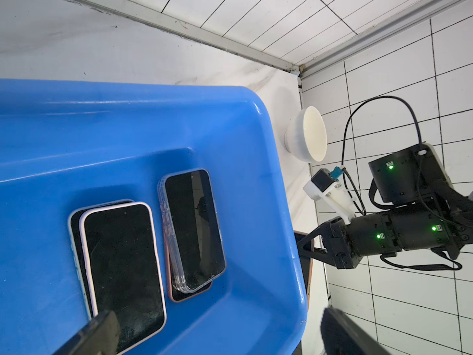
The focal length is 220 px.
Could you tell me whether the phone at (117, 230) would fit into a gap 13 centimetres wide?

yes

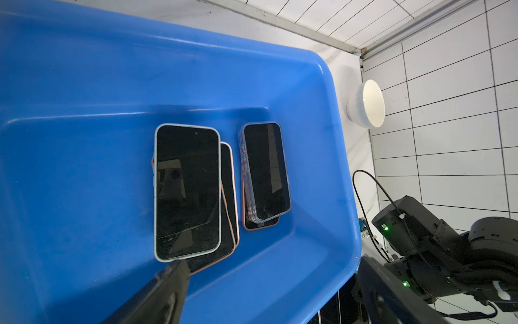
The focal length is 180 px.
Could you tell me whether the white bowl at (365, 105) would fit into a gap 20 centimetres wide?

yes

